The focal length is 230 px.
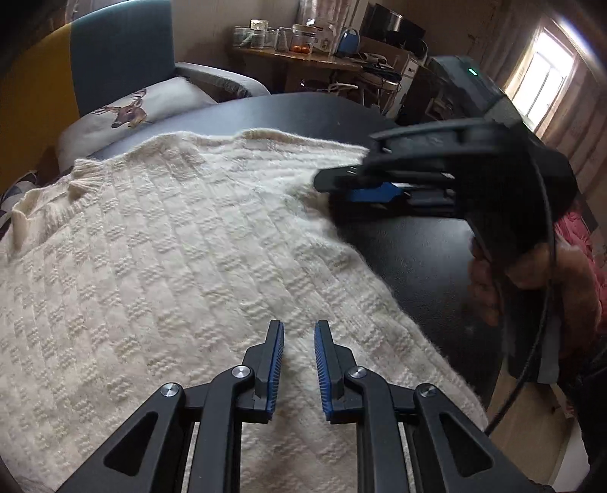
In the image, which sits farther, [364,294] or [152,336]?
[364,294]

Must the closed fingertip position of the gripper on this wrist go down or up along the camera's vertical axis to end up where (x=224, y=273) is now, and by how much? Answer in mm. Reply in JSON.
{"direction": "up", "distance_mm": 30}

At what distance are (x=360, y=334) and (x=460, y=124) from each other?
0.133 meters

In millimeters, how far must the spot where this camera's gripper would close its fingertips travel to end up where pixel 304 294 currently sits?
25

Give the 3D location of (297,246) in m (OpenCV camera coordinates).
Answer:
(0.000, -0.014, 0.168)

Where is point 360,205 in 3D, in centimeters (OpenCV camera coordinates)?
(6.0, -5.8, 21.4)

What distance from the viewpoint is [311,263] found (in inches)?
6.40

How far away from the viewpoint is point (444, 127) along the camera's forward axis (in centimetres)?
8.3

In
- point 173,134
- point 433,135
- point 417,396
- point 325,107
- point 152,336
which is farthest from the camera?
point 325,107

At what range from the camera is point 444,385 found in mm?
129

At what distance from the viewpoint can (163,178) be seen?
0.612 feet

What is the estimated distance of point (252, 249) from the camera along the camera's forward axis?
161 millimetres

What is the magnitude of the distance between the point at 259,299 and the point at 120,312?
9.3 centimetres

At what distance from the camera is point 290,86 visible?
0.795m

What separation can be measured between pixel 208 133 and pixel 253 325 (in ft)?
0.847

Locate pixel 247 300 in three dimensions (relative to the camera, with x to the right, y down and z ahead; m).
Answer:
(-0.031, 0.021, 0.139)

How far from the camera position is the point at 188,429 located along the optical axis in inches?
2.37

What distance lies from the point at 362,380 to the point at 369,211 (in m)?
0.174

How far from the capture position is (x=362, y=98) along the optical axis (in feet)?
3.995

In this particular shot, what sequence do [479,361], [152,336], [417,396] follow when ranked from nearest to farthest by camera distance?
[417,396] < [152,336] < [479,361]

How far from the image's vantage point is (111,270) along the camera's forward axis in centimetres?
13.0

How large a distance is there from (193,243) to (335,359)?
0.407ft

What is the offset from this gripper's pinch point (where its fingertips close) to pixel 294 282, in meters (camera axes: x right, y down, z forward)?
(-0.002, -0.024, 0.022)

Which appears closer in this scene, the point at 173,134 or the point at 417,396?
the point at 417,396

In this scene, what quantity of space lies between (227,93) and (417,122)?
2.198 meters

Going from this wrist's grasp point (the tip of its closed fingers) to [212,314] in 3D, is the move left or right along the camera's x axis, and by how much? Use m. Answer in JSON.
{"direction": "left", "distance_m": 0.050}
